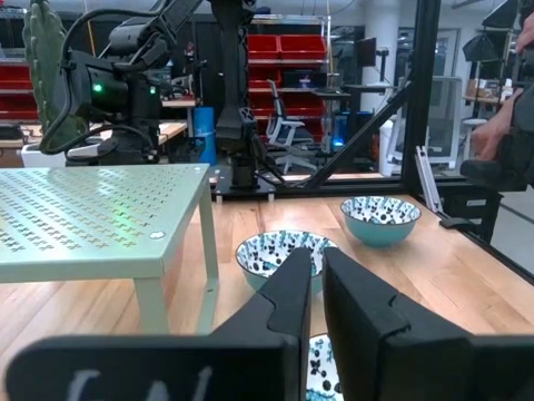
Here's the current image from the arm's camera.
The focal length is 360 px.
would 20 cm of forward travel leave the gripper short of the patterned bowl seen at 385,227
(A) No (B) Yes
(B)
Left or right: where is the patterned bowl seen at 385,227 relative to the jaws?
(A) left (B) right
(B)
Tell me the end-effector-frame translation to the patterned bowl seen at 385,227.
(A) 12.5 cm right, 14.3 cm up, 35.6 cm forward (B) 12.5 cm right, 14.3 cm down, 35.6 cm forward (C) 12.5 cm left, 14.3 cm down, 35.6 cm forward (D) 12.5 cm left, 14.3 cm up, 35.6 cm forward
(B)
